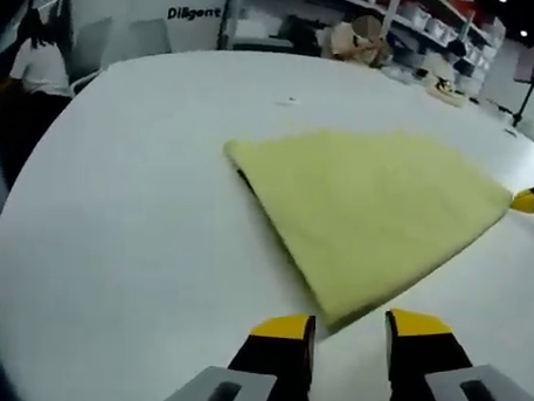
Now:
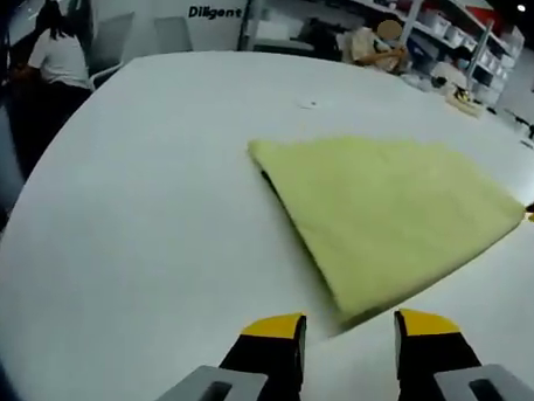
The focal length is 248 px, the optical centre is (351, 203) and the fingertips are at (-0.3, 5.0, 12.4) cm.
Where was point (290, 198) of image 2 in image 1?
[268, 198]
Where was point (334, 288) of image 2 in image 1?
[316, 289]
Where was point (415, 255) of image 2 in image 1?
[400, 250]
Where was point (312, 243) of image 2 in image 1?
[292, 243]
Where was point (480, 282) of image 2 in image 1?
[470, 274]
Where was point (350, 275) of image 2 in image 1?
[332, 275]
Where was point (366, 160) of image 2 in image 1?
[345, 155]
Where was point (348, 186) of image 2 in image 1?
[328, 182]
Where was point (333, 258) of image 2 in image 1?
[314, 258]
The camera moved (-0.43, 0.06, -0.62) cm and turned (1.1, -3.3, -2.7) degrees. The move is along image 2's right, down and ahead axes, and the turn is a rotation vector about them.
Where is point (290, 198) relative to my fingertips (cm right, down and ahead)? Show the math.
Same point in image 1: (268, 198)
Lens distortion: small
Without the rotation = (268, 198) rotated by (-1.1, 3.3, 2.7) degrees = (284, 199)
Parallax in x = 284 - 290 = -6 px, too small to triangulate
Estimated depth ≈ 21.0 cm
Right of the camera = (x - centre x) · depth / focal length = (290 - 351) · 21.0 / 248 = -5.2 cm
Down from the camera = (y - centre y) · depth / focal length = (198 - 203) · 21.0 / 248 = -0.4 cm
From the fingertips = (right, down, depth) - fingertips = (-5.2, -0.4, 21.0) - (-0.3, 5.0, 12.4) = (-4.9, -5.4, 8.6) cm
Between the fingers? no
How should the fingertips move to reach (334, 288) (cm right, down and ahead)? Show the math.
Same point in image 1: (316, 289)
Lens distortion: small
Without the rotation = (316, 289) rotated by (-1.1, 3.3, 2.7) degrees = (326, 292)
Parallax in x = 326 - 334 = -8 px, too small to triangulate
Estimated depth ≈ 15.9 cm
Right of the camera ≈ -1.1 cm
Down from the camera ≈ 5.7 cm
From the fingertips = (right, down, depth) - fingertips = (-1.1, 5.7, 15.9) - (-0.3, 5.0, 12.4) = (-0.8, 0.7, 3.5) cm
Between the fingers? no
